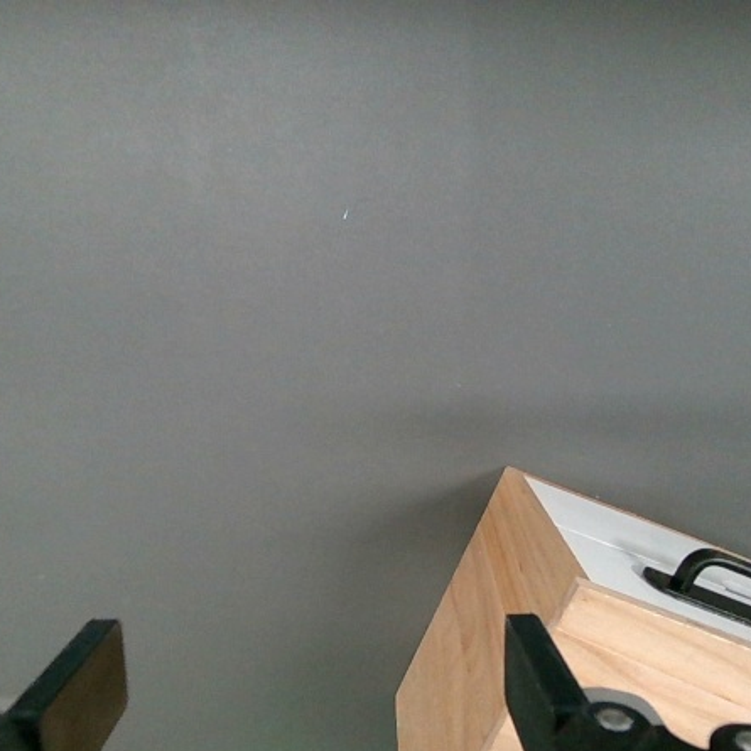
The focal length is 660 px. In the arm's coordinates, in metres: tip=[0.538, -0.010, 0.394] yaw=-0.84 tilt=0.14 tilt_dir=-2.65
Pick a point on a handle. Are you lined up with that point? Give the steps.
Handle: at (680, 586)
Spot straight below the gripper: (360, 381)
Offset right in the picture ≈ 0.211 m
Offset up in the picture ≈ -0.110 m
Picture right, in the arm's axes = (cos(yaw), sin(yaw)) = (cos(-0.84), sin(-0.84)) = (0.667, -0.745)
Picture up, in the arm's axes = (-sin(yaw), cos(yaw)) = (0.745, 0.667)
Move = offset right × picture right + offset up × picture up = 0.211 × (0.667, -0.745) + (-0.110) × (0.745, 0.667) = (0.059, -0.231) m
Target = tip + move = (0.538, -0.010) + (0.059, -0.231) = (0.597, -0.241) m
Distance to move = √(0.059² + (-0.231)²) = 0.238 m
Lined up (within 0.02 m)? 0.238 ≥ 0.02, so no
